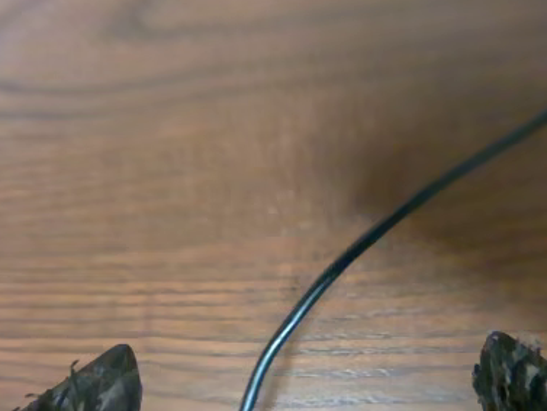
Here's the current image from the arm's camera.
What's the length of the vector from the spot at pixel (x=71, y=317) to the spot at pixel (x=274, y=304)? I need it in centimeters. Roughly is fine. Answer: ~10 centimeters
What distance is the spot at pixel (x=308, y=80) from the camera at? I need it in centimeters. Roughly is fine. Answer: ~20 centimeters
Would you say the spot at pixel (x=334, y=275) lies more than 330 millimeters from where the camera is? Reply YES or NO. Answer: NO
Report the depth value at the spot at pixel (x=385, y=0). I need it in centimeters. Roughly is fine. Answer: ~20 centimeters
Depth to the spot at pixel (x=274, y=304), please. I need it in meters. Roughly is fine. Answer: ~0.19 meters
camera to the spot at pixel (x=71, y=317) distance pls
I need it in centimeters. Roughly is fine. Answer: ~22 centimeters
